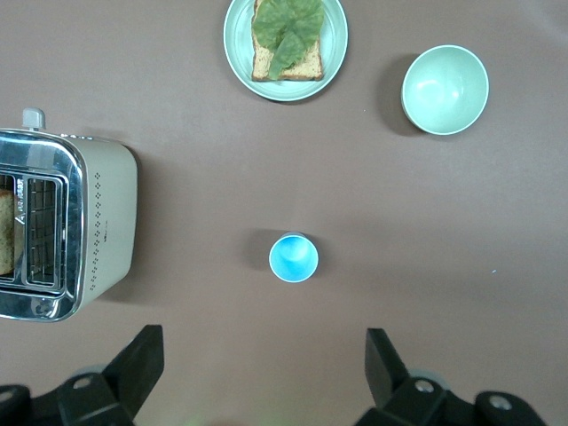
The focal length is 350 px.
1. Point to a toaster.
column 63, row 227
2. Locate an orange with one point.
No orange visible.
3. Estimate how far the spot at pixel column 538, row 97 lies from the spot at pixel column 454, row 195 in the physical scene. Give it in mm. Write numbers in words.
Two hundred sixteen millimetres.
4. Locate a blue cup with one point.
column 294, row 257
